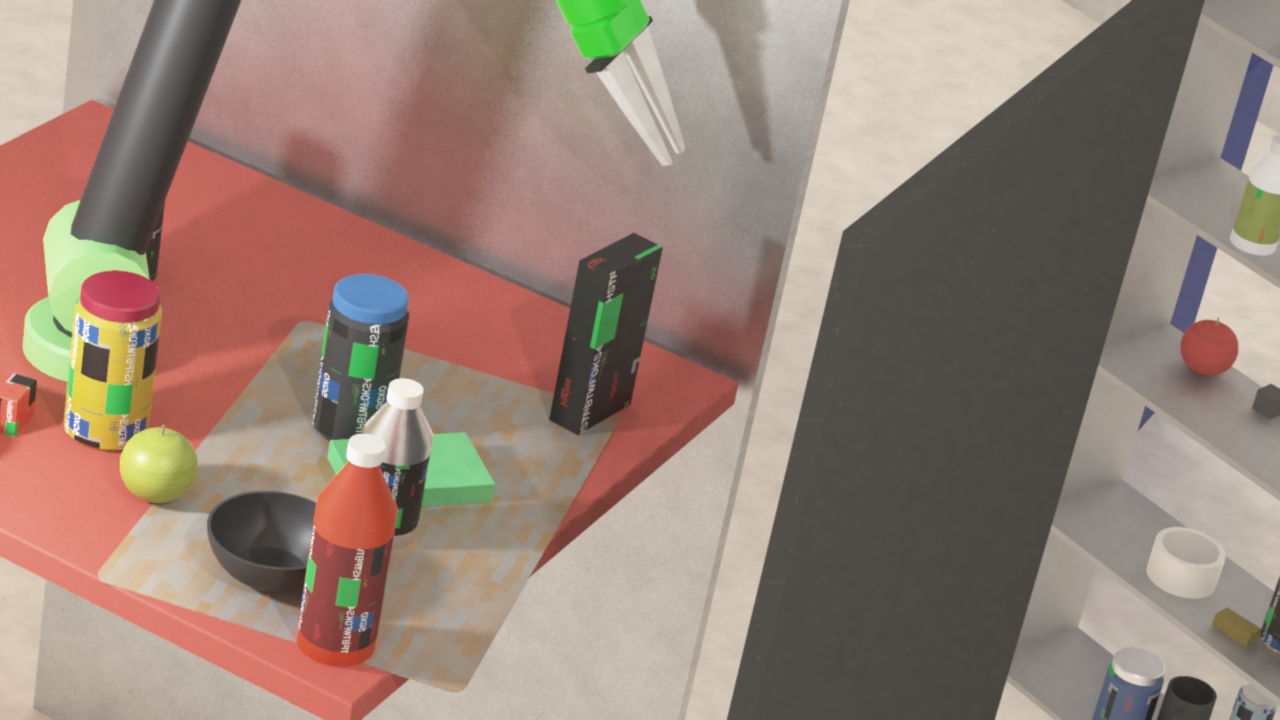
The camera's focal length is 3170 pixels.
Does the camera see the spot at (x=931, y=24) from a shorter distance than the bottle at pixel (x=348, y=560)?
no
Need depth of the jar at pixel (x=112, y=359) from the camera. Answer in m. A rough figure will do.
2.8 m
Would you say the spot at (x=385, y=453) lies more than 2 m from where the camera is?
yes
distance from camera to the spot at (x=115, y=354)? Answer in m. A rough figure will do.
2.8 m
How far off is the spot at (x=507, y=1) from whoever took this picture? Answer in m. A rough figure will do.
3.2 m
What is the depth value of the bowl at pixel (x=263, y=538)? Answer in m. A rough figure will do.
2.8 m
How far does the spot at (x=46, y=44) lie from the point of view of this shot? Answer in m. A rough figure will do.
5.4 m
What's the camera's distance to the box at pixel (x=605, y=332)? Answer in m. A rough figure will do.
3.0 m
